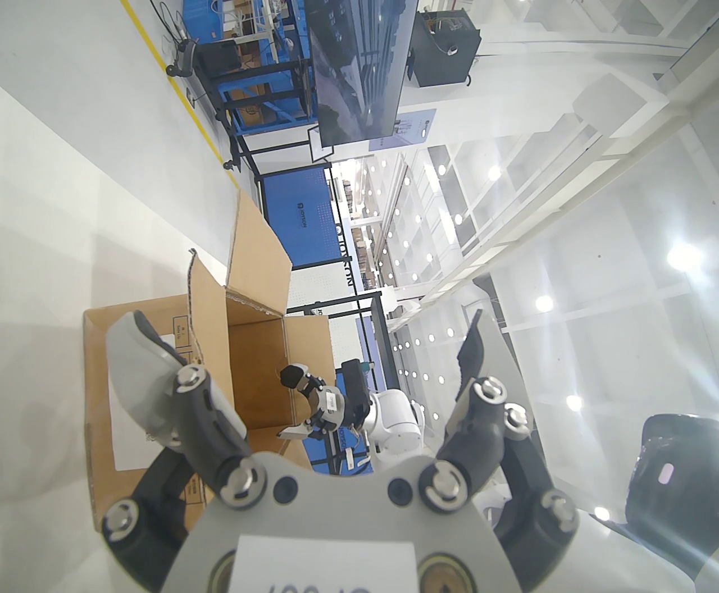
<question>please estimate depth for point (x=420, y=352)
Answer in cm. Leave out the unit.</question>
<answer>623.0</answer>
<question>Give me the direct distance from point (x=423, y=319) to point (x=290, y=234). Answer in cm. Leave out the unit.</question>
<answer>396.8</answer>
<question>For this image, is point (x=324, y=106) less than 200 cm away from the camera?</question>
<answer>no</answer>
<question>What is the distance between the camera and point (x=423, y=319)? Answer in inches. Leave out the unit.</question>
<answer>247.0</answer>
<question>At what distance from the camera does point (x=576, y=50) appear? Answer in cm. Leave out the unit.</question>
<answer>284.5</answer>
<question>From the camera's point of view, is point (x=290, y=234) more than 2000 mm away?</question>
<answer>yes</answer>
